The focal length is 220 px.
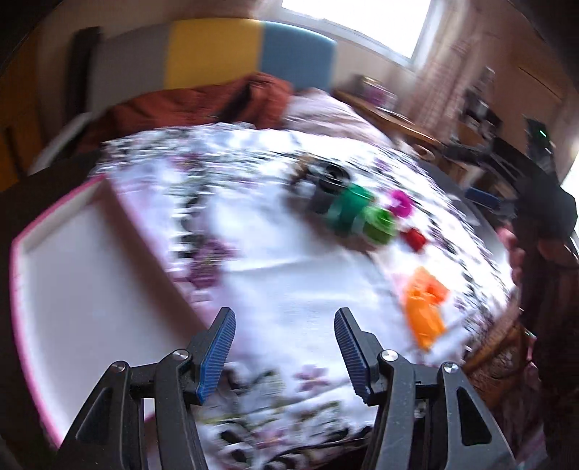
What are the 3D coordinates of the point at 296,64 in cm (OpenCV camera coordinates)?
(5.4, -82.8, 71.6)

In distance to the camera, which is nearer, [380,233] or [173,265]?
[173,265]

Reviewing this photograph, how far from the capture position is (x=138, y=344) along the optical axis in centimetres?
15.1

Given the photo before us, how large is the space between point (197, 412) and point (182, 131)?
0.45 m

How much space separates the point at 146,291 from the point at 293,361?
151mm

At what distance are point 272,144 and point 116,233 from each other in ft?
1.09

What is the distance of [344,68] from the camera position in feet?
3.26

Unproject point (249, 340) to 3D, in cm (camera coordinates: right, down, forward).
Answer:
(-3.0, 7.5, 17.9)

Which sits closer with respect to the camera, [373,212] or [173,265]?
[173,265]

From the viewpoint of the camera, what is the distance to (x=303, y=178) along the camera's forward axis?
0.29 m

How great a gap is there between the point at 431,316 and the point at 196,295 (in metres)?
0.26

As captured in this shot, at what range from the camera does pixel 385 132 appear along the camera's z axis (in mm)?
878

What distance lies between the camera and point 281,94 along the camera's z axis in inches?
24.01

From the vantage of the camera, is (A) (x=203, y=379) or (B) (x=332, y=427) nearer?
(A) (x=203, y=379)

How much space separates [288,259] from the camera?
0.24 m

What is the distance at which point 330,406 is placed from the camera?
0.502 feet

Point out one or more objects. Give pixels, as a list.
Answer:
- tray (90, 288)

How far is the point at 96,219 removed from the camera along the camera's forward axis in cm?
21.5
